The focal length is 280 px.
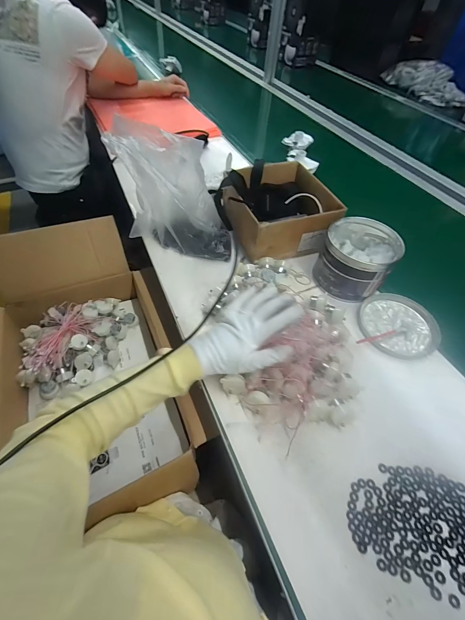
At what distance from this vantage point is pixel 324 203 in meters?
0.578

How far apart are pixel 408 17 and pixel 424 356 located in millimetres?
1482

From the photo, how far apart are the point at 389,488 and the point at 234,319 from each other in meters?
0.292

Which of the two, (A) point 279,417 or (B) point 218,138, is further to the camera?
(B) point 218,138

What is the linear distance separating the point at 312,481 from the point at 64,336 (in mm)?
524

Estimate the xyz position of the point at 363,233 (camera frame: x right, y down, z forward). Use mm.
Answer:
(254, -152, 552)

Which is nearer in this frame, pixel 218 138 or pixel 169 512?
pixel 169 512

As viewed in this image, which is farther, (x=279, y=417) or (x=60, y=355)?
(x=60, y=355)

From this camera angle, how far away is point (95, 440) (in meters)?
0.327

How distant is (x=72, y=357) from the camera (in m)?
0.577

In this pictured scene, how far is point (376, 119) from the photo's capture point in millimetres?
1575

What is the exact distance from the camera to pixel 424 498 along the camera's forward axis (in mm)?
365

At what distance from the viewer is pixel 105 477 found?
1.519 feet

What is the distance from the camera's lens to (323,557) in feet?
1.069

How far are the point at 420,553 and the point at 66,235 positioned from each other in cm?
76.9

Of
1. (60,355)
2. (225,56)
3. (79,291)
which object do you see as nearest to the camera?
(60,355)

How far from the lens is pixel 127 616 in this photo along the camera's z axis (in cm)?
16.9

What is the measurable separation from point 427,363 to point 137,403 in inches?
17.80

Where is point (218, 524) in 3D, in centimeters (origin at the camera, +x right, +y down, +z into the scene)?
(-2.3, 31.8, 42.9)

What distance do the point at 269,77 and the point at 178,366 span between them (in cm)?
142.7

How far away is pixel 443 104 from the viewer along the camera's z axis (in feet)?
3.740

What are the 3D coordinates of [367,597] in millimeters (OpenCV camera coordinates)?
(139, 298, 310)

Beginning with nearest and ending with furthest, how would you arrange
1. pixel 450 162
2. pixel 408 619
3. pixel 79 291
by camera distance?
pixel 408 619
pixel 79 291
pixel 450 162
